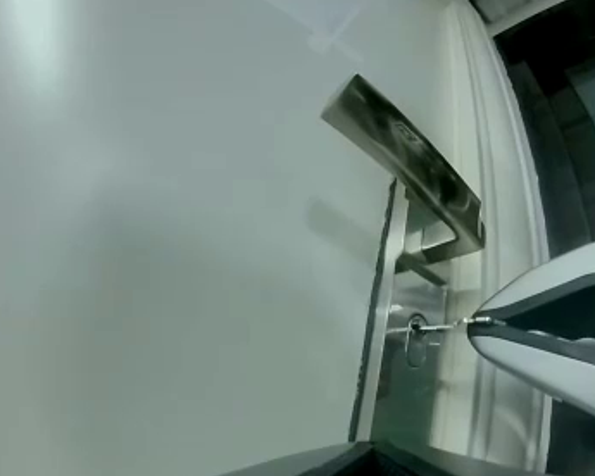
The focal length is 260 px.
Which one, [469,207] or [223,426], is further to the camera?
[469,207]

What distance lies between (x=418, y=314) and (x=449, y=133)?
0.837 ft

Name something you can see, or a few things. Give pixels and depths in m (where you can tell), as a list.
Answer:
- lock [413, 337]: 0.156 m
- key [449, 326]

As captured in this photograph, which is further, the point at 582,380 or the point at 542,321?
the point at 542,321

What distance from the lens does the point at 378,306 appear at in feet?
0.522

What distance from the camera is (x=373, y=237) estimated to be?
18.2cm

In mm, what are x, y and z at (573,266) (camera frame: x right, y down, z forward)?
(134, 4, 84)

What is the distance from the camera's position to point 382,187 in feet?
0.667

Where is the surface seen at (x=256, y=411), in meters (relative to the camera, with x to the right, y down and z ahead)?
(-0.025, 0.081, 0.111)

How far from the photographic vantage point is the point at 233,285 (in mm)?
131

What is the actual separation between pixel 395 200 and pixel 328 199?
6.2 centimetres

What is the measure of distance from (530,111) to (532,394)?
77.2cm

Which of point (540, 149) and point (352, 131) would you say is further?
point (540, 149)

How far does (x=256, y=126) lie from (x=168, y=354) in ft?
0.445

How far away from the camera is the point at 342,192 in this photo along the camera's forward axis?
18.3 cm

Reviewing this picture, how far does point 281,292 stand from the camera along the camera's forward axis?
5.50 inches

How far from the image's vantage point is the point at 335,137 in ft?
0.651

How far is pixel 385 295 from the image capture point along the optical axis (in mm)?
163
